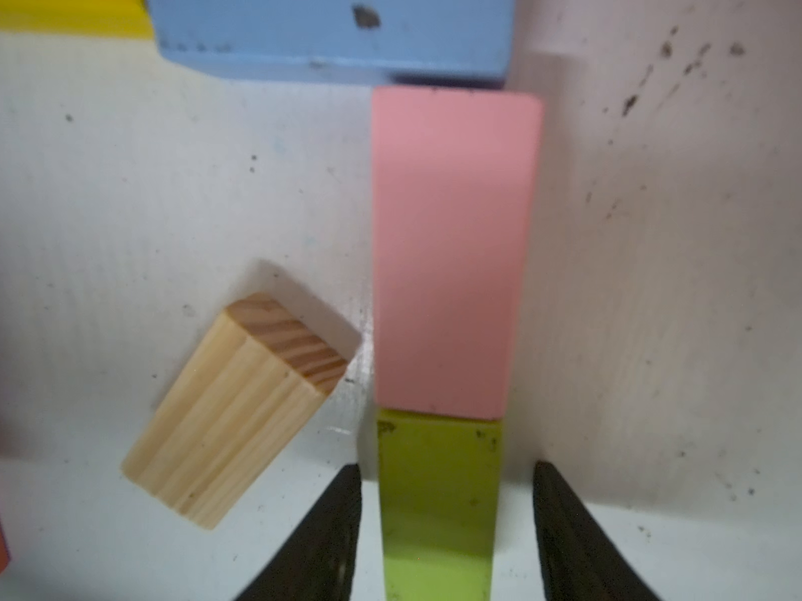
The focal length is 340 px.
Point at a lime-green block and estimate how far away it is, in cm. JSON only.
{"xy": [438, 454], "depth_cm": 7.7}
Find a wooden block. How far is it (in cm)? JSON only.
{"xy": [261, 374], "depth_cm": 7.9}
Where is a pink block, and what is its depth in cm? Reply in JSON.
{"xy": [454, 140], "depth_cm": 5.8}
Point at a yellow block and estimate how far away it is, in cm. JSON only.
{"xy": [121, 23], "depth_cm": 6.4}
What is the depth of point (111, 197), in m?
0.078
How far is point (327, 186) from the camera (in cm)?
7.6
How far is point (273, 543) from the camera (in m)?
0.112
